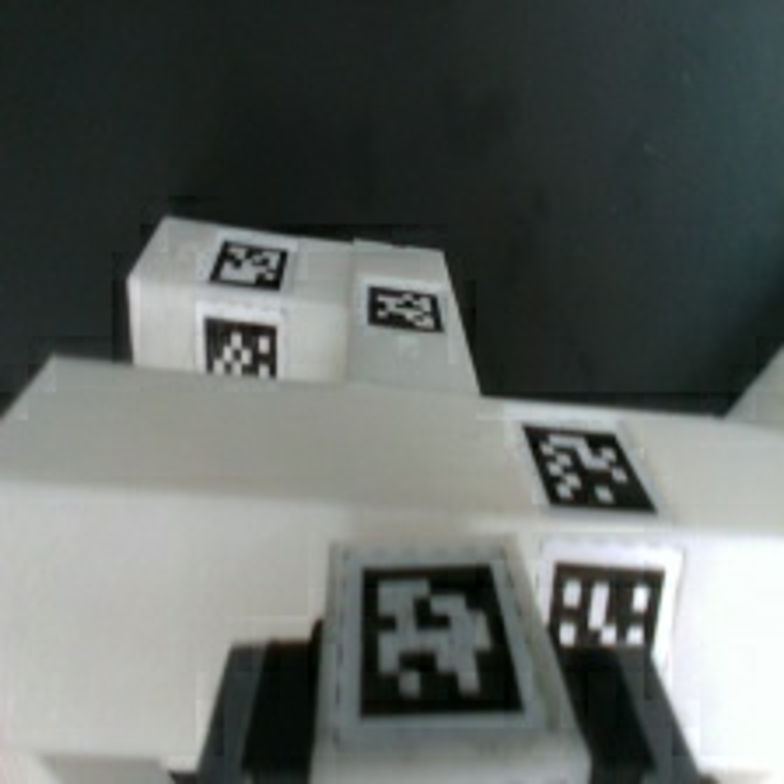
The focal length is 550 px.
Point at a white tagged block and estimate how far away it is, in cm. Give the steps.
Pixel: (407, 327)
Edges: (354, 316), (459, 322)
Apparent size = sqrt((459 - 354)**2 + (322 - 316)**2) = 105 px
Actual size ~ 2.8 cm
Depth = focal length * actual size / apparent size = 550 * 2.8 / 105 = 14.7 cm
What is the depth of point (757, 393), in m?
0.199
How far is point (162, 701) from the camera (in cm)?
9.9
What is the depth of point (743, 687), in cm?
10.3
